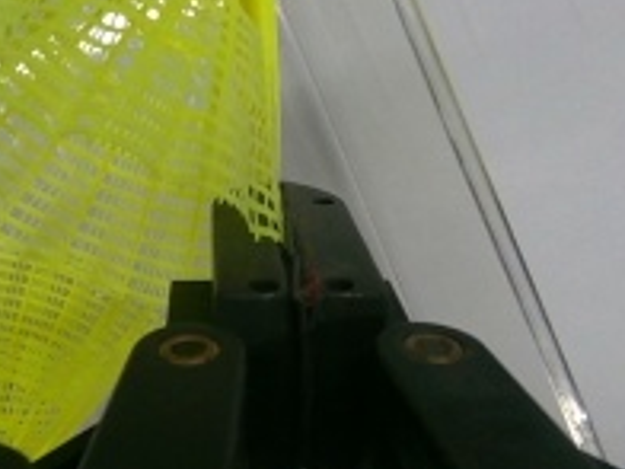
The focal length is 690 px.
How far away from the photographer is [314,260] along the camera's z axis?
9.4 centimetres

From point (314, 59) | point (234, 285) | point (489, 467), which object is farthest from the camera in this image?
point (314, 59)

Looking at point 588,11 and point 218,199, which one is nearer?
point 218,199

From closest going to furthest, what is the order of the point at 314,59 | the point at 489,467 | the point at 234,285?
1. the point at 489,467
2. the point at 234,285
3. the point at 314,59

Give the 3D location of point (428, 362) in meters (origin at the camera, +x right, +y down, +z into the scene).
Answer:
(0.013, 0.014, 0.079)

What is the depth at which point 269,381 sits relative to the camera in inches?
3.30

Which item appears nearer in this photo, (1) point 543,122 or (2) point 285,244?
(2) point 285,244

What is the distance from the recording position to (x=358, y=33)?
199 mm

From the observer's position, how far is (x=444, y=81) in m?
0.201

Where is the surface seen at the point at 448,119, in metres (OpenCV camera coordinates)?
(0.037, -0.032, 0.201)

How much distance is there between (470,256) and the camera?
19.9cm

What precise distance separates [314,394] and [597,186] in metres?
0.150

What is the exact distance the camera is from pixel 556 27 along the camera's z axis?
208 millimetres

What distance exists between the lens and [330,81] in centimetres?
19.6

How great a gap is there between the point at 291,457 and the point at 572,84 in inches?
6.27

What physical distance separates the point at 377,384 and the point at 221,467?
0.024 m

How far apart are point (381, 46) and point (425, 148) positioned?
0.031 meters

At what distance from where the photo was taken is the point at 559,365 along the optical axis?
201 mm

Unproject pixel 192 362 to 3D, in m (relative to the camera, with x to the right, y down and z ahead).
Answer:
(-0.013, 0.014, 0.075)

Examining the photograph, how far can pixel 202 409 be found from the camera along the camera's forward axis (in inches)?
2.66

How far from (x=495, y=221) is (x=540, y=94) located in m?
0.038

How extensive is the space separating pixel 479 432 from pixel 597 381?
0.499 ft

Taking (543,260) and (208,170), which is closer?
(208,170)
